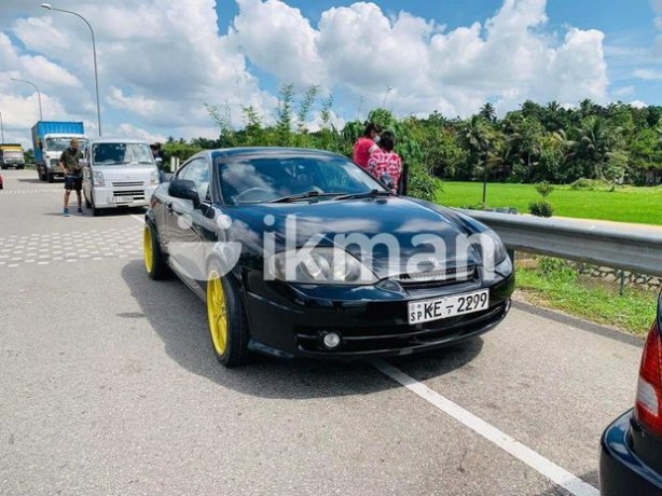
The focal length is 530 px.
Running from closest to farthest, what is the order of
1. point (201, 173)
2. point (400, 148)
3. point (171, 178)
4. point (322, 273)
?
point (322, 273) < point (201, 173) < point (171, 178) < point (400, 148)

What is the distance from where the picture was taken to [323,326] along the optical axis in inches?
113

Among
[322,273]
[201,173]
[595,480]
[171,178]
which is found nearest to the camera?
[595,480]

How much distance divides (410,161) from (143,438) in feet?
32.5

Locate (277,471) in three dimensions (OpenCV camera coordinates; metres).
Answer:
(-0.24, 1.01, 2.38)

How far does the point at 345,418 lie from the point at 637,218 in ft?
97.4

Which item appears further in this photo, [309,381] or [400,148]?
[400,148]

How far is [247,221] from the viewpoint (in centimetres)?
349

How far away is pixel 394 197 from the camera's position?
4.39 m

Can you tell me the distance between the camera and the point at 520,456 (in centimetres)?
247

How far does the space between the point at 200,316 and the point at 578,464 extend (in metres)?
3.28

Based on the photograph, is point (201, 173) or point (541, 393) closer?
point (541, 393)

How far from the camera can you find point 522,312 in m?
4.78

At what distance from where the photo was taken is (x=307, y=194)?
164 inches

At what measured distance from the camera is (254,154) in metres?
4.54

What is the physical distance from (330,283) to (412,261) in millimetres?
513

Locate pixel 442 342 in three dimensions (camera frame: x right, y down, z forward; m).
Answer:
(0.65, 0.55, 3.07)

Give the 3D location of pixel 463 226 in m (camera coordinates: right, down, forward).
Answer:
(0.91, -0.14, 3.63)

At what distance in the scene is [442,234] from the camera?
11.1 feet

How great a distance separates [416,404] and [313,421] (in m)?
0.60

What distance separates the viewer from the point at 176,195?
169 inches

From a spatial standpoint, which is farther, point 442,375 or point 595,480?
point 442,375

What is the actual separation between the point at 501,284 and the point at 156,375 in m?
2.30
